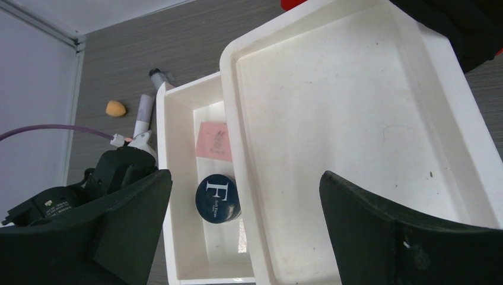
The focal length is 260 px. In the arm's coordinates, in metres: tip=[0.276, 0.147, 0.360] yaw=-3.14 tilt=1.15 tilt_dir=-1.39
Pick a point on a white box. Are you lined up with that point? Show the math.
White box: pixel (204, 246)
Going straight down, the gripper lands at: (286, 189)
Offset right in the image ≈ -0.137 m
Offset up in the image ≈ -0.069 m
Image right, in the arm's axes = (cos(yaw), sin(yaw)) = (cos(-3.14), sin(-3.14)) = (-1.000, -0.002)
Image up, in the arm's axes = (-sin(yaw), cos(yaw)) = (0.002, -1.000)
Move = offset right * image right + offset up * image up = -0.137 * (-1.000, -0.002) + (-0.069) * (0.002, -1.000) = (0.137, 0.069) m
New position = tip + move = (0.276, 0.147) + (0.137, 0.069) = (0.413, 0.216) m
Length of the move = sqrt(0.137^2 + 0.069^2) = 0.153 m
Lined up (within 0.02 m)? 0.153 >= 0.02, so no
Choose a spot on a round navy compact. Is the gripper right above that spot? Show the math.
Round navy compact: pixel (217, 200)
Going straight down, the gripper lands at: (286, 189)
Offset right in the image ≈ -0.103 m
Offset up in the image ≈ -0.008 m
Image right, in the arm's axes = (cos(yaw), sin(yaw)) = (cos(-3.14), sin(-3.14)) = (-1.000, -0.002)
Image up, in the arm's axes = (-sin(yaw), cos(yaw)) = (0.002, -1.000)
Move = offset right * image right + offset up * image up = -0.103 * (-1.000, -0.002) + (-0.008) * (0.002, -1.000) = (0.103, 0.008) m
New position = tip + move = (0.276, 0.147) + (0.103, 0.008) = (0.379, 0.155) m
Length of the move = sqrt(0.103^2 + 0.008^2) = 0.103 m
Lined up (within 0.02 m)? 0.103 >= 0.02, so no
